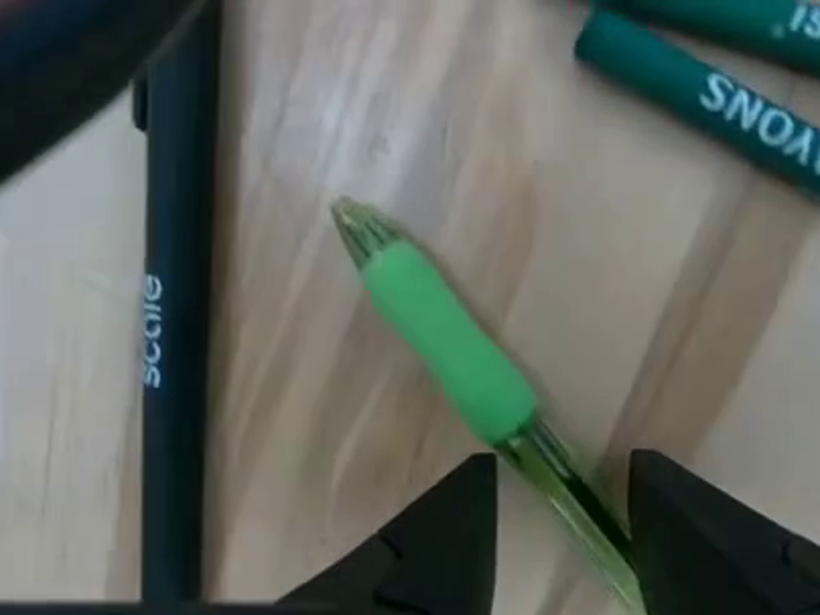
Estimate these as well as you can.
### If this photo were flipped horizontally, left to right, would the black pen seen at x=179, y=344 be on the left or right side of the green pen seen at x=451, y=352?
Right

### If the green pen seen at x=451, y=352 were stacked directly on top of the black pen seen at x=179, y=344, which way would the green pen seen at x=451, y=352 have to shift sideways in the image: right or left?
Left

